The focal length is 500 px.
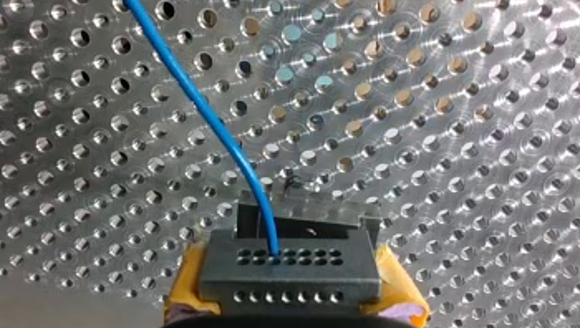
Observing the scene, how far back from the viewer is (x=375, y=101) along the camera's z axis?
252 millimetres

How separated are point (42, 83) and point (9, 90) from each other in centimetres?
1.9

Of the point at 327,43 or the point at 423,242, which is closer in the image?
the point at 327,43

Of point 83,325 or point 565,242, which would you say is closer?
point 565,242

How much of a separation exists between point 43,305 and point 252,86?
199 mm

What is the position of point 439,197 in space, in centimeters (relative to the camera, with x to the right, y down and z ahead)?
(8.2, 1.9, 27.2)

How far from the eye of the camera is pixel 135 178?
27.7 centimetres

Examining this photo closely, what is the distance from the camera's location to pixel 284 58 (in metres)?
0.25

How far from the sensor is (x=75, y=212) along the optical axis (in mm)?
286

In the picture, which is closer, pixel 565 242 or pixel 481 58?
pixel 481 58

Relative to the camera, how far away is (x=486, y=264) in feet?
0.94

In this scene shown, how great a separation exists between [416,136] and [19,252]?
24.1 centimetres

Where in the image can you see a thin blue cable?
(206, 116)

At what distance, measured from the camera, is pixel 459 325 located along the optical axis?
307mm

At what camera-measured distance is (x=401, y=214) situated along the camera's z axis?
0.912 feet

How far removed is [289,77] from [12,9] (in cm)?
13.6

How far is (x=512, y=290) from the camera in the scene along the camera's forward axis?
294 millimetres

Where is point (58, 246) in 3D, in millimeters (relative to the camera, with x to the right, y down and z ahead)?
(-138, 49, 294)

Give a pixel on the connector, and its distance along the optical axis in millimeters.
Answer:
(290,269), 114 millimeters
